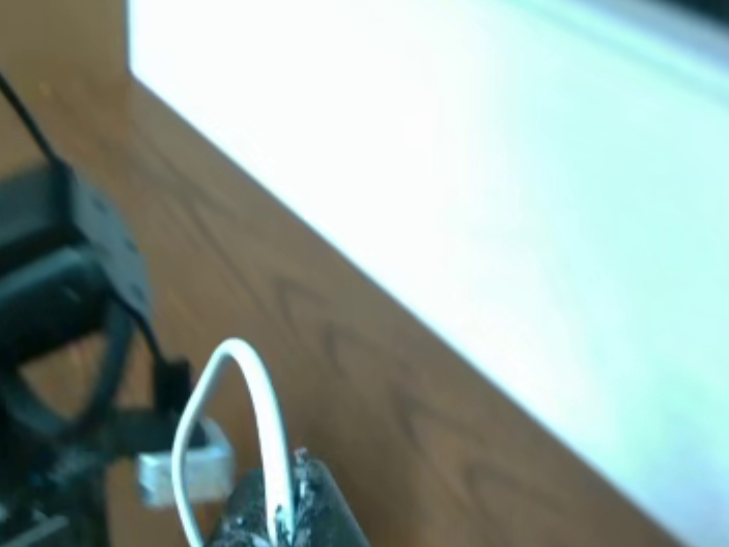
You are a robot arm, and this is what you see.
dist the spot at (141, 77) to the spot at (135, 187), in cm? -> Around 28.4 centimeters, point to point.
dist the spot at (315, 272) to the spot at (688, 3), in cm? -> Around 44.4 centimeters, point to point.
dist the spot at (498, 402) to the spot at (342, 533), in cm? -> Around 66.3 centimeters, point to point.
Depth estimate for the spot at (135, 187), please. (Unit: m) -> The depth is 0.849 meters.
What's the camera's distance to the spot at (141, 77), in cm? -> Estimated at 104.2 centimeters.
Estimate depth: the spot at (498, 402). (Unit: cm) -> Its depth is about 71.6 centimeters.
